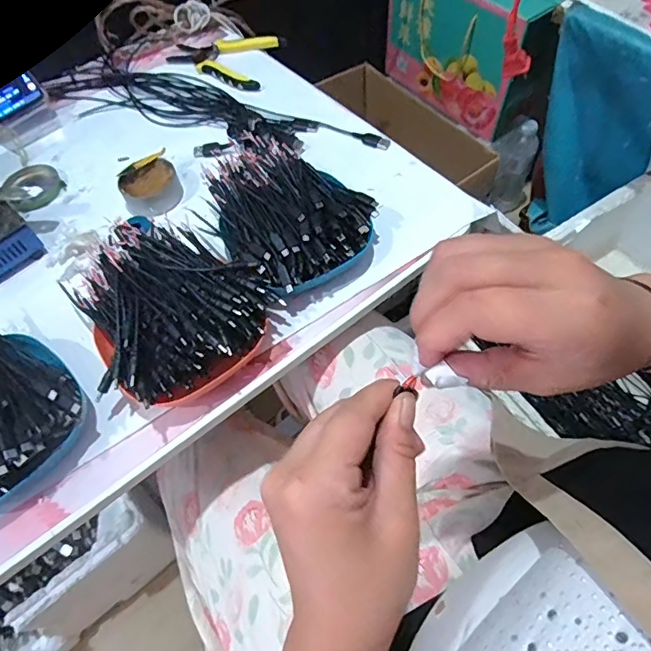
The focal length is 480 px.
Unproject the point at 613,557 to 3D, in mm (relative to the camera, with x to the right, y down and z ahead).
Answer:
(140, 112, 234)

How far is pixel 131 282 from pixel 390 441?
0.282 m

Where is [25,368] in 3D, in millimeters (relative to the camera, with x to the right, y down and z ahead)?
(-248, 36, 400)

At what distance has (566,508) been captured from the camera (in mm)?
287

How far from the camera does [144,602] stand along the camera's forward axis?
2.643 ft

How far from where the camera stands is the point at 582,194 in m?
0.836

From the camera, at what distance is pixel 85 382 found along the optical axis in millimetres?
441

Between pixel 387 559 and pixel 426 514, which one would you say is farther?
pixel 426 514

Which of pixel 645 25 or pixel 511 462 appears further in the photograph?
pixel 645 25

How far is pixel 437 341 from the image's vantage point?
0.214 meters

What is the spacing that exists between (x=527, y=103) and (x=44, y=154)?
0.847 m

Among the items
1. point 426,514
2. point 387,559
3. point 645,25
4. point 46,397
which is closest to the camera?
point 387,559

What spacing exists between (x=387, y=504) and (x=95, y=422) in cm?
30.3

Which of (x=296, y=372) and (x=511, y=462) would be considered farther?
(x=296, y=372)

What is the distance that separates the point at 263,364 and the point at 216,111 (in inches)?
14.62

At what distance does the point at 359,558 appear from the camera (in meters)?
0.197

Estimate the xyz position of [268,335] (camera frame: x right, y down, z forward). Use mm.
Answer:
(-53, 9, 447)

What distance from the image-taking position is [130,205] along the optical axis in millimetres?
533

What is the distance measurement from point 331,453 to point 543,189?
32.22 inches

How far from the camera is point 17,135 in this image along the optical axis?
622mm

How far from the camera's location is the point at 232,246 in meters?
0.454

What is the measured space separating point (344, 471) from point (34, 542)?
29.9cm

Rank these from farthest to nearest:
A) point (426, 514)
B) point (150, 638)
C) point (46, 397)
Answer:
1. point (150, 638)
2. point (426, 514)
3. point (46, 397)
